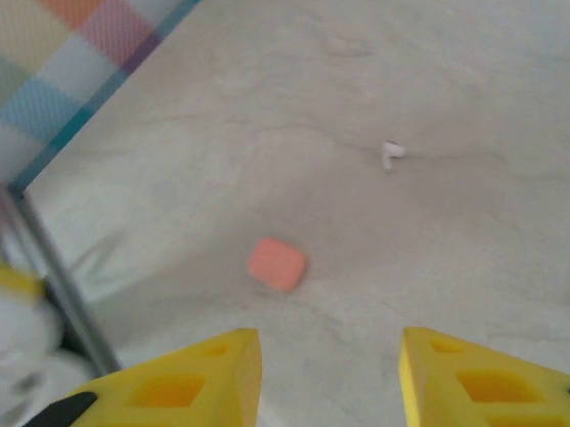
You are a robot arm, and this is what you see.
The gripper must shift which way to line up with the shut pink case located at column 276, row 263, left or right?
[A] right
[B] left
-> B
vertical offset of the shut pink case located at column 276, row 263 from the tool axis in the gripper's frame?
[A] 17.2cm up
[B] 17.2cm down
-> B
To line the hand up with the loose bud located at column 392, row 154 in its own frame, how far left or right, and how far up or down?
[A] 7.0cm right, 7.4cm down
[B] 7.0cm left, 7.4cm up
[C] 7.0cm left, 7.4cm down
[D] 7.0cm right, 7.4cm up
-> A
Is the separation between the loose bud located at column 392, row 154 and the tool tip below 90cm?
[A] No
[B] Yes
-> B
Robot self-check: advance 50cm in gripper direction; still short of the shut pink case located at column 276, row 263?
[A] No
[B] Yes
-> A
